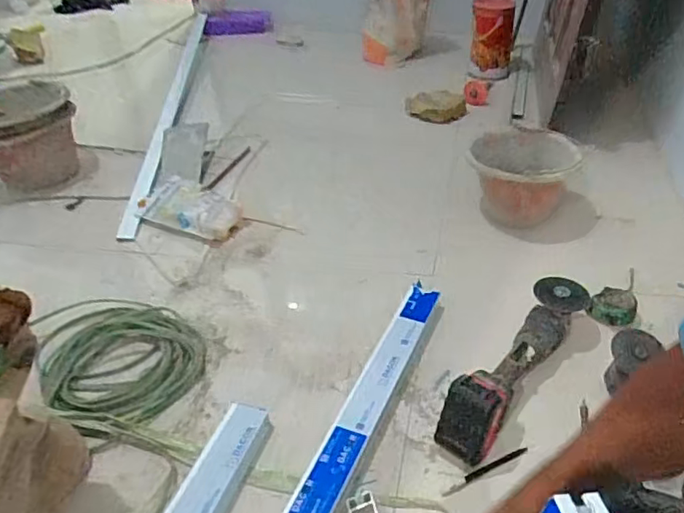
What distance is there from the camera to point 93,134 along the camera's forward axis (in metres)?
2.305

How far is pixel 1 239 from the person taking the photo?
4.496 feet

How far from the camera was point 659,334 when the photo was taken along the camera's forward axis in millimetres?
967

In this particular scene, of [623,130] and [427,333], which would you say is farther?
[623,130]

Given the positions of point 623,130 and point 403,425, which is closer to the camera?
point 403,425

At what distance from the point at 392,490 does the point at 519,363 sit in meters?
0.271

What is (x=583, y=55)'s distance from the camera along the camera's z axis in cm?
128.0

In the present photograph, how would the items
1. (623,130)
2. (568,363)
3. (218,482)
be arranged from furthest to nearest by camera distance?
(623,130), (568,363), (218,482)

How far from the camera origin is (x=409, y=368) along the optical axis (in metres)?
0.952

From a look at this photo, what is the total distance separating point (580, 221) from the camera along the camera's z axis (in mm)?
1201

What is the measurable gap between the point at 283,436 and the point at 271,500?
0.095 metres

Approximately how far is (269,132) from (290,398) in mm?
938

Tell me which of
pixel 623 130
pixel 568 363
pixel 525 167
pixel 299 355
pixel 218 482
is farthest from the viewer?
pixel 623 130

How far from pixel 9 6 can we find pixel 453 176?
2.155 metres

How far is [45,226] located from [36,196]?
0.128 meters

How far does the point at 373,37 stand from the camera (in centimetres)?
209.9

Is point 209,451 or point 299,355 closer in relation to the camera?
point 209,451

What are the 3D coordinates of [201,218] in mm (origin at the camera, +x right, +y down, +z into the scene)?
(-294, -85, 1298)

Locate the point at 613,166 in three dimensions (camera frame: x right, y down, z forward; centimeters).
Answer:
(59.4, -19.8, 114.1)

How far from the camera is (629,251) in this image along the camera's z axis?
1.225 m

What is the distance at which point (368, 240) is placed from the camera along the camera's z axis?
49.67 inches

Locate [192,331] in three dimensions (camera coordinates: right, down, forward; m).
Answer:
(-0.259, 0.135, 1.086)

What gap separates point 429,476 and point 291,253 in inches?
23.33
